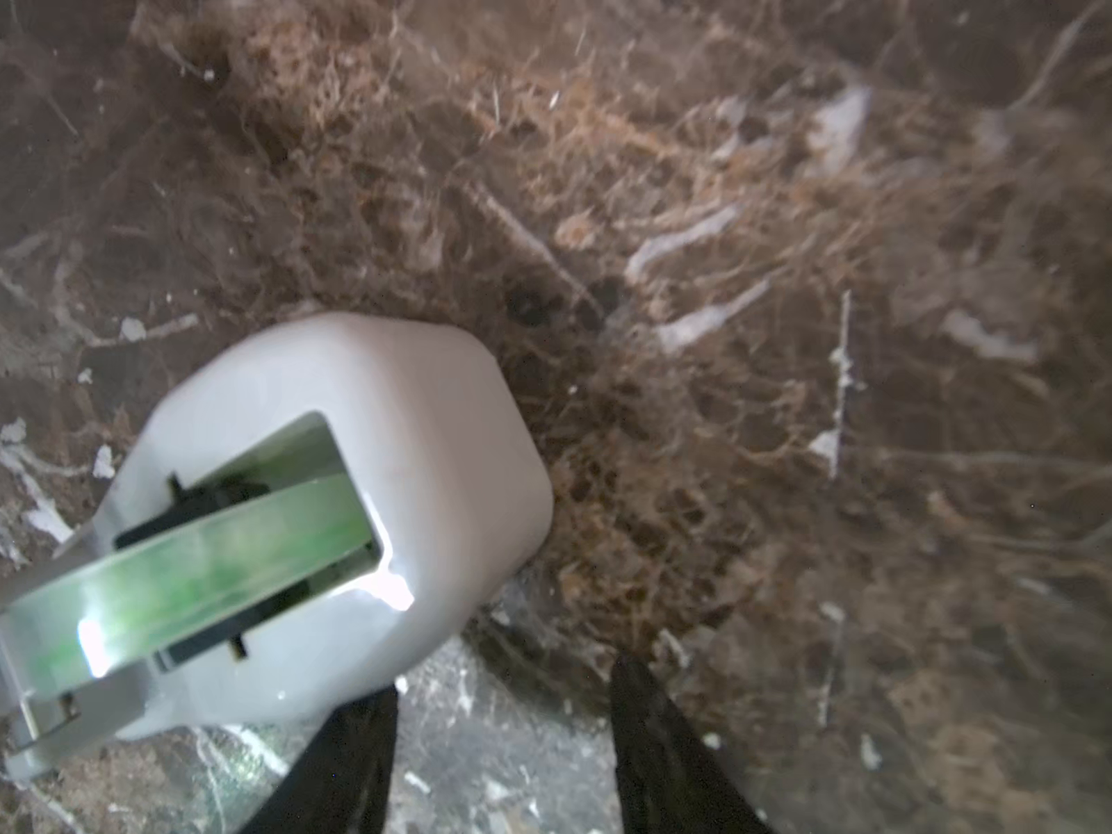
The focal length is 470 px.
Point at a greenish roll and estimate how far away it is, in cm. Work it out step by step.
Position in the image: (164, 589)
Endpoints: (162, 533), (204, 628)
Size in pixels = sqrt((204 - 162)^2 + (628 - 533)^2) = 104 px
Real size: about 1.4 cm
Distance = focal length * real size / size in pixels = 470 * 1.4 / 104 = 6.3 cm
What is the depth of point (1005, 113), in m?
0.085
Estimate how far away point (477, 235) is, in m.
0.110
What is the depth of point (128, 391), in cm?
13.9
